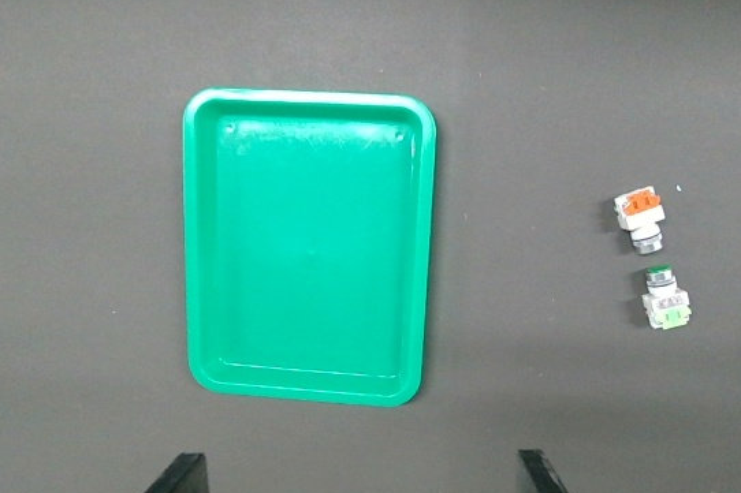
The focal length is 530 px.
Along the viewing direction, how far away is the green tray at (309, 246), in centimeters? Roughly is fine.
59 centimeters
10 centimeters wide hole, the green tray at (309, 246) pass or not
no
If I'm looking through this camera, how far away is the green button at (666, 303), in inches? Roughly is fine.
22 inches
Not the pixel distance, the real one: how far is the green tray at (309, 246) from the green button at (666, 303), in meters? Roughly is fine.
0.39 meters
